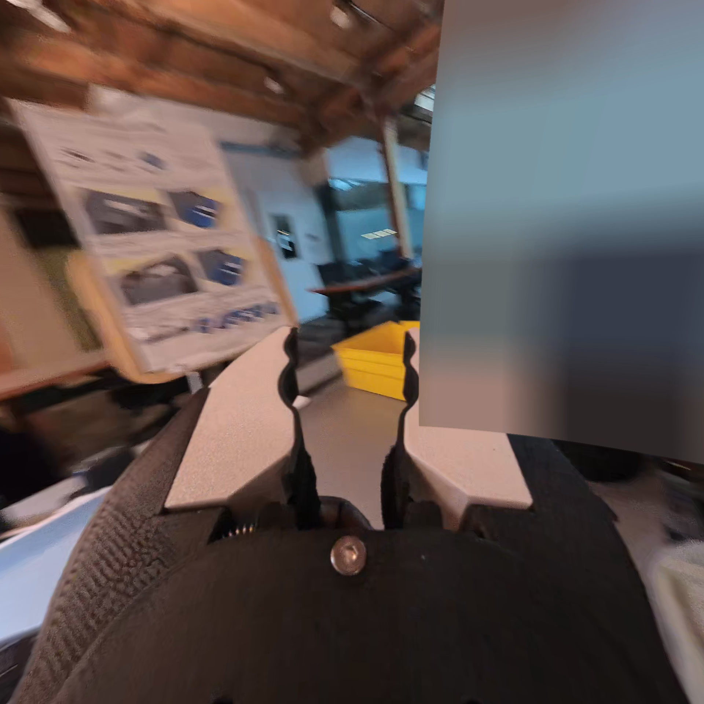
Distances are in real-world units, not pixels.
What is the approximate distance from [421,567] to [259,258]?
0.67m

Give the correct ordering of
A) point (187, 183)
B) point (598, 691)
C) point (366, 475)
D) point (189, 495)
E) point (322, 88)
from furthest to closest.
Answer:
point (322, 88)
point (187, 183)
point (366, 475)
point (189, 495)
point (598, 691)

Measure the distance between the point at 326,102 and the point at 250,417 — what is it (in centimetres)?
625.6

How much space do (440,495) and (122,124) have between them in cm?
75.1

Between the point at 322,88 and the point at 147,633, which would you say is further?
the point at 322,88

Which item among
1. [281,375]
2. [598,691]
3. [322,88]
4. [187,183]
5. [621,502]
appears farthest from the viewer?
[322,88]

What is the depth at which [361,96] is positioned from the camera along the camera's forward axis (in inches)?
176.86

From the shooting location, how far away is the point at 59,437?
2103mm

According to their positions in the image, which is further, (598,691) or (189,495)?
(189,495)

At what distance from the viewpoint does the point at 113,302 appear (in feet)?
1.53

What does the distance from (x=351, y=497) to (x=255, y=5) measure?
4.47 meters

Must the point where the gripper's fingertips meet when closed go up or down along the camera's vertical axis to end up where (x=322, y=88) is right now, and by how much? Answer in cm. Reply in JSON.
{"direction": "up", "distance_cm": 396.1}

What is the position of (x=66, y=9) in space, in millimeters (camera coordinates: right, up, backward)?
(-2451, 2942, -2536)

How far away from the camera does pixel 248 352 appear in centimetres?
10.7

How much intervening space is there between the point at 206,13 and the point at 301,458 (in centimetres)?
414.2

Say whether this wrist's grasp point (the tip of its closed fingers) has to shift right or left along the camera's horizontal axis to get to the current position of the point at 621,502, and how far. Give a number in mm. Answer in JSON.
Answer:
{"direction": "right", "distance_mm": 262}

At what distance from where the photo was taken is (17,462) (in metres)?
1.48

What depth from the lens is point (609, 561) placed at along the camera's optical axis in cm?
5.2

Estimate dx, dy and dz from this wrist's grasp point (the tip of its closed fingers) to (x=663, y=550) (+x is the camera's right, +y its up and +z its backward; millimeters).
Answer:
(254, -171, -96)

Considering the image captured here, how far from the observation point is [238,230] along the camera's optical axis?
24.19 inches

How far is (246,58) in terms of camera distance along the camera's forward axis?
3536 millimetres

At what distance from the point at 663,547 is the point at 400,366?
36.1 centimetres

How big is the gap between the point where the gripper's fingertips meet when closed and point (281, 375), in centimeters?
5.5

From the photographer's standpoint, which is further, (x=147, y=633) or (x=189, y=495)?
(x=189, y=495)

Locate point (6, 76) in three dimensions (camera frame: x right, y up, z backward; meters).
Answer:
(-3.604, 2.873, -3.083)

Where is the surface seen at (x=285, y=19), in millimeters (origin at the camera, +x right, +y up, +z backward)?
(-704, 3539, -3141)

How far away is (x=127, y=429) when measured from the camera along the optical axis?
2469mm
